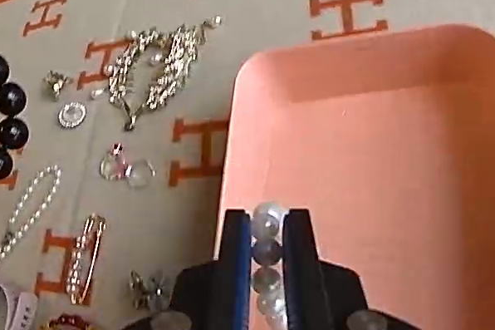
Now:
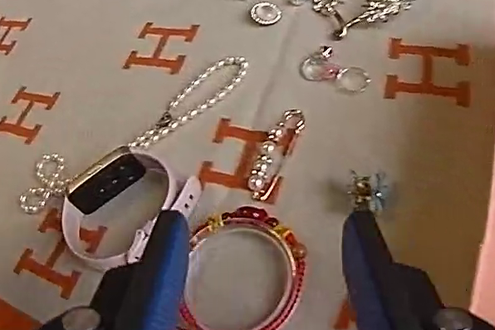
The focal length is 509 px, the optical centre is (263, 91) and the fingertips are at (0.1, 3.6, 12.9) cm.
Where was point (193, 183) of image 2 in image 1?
[27, 296]
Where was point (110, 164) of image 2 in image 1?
out of view
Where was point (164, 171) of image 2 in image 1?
[4, 291]
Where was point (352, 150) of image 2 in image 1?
[142, 246]
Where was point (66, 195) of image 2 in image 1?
out of view
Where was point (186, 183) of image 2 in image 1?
[19, 299]
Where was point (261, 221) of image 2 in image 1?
[76, 326]
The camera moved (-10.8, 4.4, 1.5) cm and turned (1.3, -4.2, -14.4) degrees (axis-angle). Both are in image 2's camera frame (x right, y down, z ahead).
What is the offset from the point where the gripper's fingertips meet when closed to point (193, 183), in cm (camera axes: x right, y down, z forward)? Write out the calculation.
Match in image 1: (27, 296)
Lens distortion: too large to triangulate
Depth ≈ 24.4 cm
Right of the camera = (x − centre x) × depth / focal length = (193 − 263) × 24.4 / 509 = -3.4 cm
Down from the camera = (y − centre y) × depth / focal length = (183 − 91) × 24.4 / 509 = 4.4 cm
From the fingertips = (right, down, depth) − fingertips = (-3.4, 4.4, 24.4) − (0.1, 3.6, 12.9) = (-3.5, 0.8, 11.5) cm
Between the fingers? no
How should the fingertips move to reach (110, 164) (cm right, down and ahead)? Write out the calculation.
Match in image 1: out of view, so can't triangulate
Depth ≈ 25.1 cm
Right of the camera ≈ -7.8 cm
Down from the camera ≈ 3.7 cm
From the fingertips = (right, down, depth) − fingertips = (-7.8, 3.7, 25.1) − (0.1, 3.6, 12.9) = (-7.9, 0.1, 12.2) cm
Between the fingers? no
